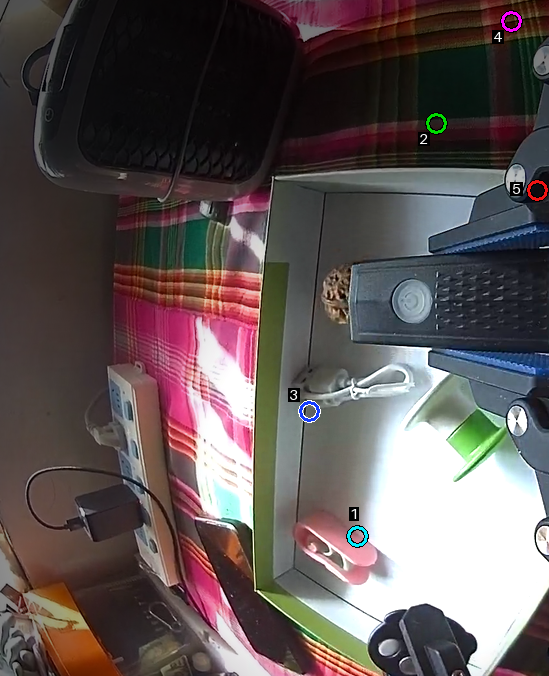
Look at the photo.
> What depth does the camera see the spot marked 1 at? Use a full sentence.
The camera's distance to the spot marked 1 comes out to 194 mm.
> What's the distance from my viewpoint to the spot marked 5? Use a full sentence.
The range from the camera to the spot marked 5 is 64 mm.
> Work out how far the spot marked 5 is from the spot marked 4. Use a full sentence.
Measured in 3D, the distance from the spot marked 5 to the spot marked 4 is 116 mm.
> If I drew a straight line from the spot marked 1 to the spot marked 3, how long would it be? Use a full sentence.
The straight-line distance between the spot marked 1 and the spot marked 3 is 75 mm.
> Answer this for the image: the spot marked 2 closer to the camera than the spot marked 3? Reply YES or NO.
YES
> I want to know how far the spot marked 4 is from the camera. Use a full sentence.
Relative to the camera, the spot marked 4 sits at a depth of 103 mm.
